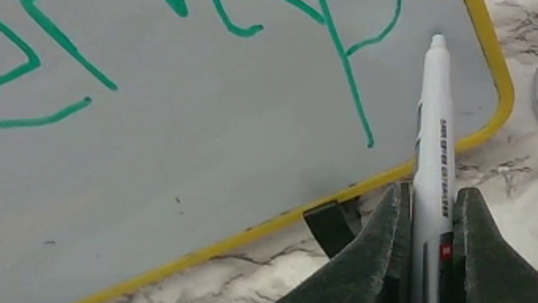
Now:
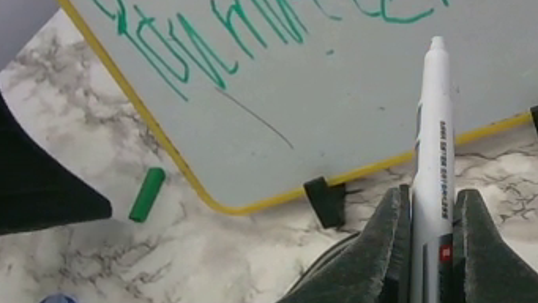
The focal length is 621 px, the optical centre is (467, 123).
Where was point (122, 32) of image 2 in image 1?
out of view
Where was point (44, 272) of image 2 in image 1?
out of view
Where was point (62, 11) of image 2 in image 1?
out of view
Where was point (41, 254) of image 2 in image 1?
out of view
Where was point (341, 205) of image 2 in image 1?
out of view
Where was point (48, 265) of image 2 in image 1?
out of view
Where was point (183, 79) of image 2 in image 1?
out of view
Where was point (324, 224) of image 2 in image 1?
out of view
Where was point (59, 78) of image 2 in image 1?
out of view
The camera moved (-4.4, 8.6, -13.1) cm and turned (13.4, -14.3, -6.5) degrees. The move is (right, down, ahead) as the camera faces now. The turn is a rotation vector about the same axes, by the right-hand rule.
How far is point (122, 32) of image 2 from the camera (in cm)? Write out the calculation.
In image 1: out of view, so can't triangulate
Depth by eye ≈ 33.2 cm
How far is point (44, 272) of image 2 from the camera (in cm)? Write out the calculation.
In image 1: out of view, so can't triangulate
Depth by eye ≈ 45.2 cm
